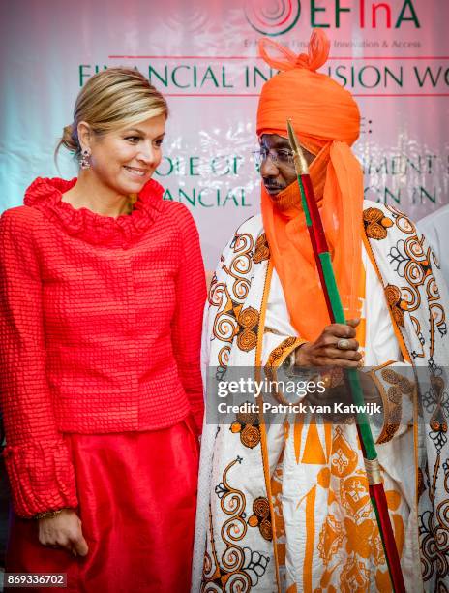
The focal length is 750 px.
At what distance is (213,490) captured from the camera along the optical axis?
235cm

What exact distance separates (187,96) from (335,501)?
2399 millimetres

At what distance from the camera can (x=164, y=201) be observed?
96.7 inches

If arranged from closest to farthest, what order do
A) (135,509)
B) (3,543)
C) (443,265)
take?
(135,509), (443,265), (3,543)

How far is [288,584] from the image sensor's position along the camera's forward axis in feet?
7.54

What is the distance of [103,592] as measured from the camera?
86.4 inches

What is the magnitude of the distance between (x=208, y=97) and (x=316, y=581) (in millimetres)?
2586

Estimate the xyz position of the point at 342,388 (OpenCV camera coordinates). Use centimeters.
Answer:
(36, 28, 227)

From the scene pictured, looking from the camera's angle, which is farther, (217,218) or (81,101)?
(217,218)

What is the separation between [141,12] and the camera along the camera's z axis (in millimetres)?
3881

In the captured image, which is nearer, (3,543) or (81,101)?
(81,101)

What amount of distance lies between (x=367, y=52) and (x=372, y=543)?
2636 mm

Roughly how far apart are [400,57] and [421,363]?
222cm

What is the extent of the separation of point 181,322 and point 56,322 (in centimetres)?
45

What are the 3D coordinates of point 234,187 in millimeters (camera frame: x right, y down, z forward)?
(55, -593, 4086)

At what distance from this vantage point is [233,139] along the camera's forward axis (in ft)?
13.2

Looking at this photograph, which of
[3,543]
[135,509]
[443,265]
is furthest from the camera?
[3,543]

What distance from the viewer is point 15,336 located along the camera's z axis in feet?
7.05

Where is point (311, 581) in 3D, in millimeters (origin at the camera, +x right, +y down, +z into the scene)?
(263, 866, 2277)

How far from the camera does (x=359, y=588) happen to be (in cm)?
234

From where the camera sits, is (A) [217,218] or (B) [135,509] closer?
(B) [135,509]

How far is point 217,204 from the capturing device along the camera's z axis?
4.07 m

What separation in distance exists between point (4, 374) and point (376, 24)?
282cm
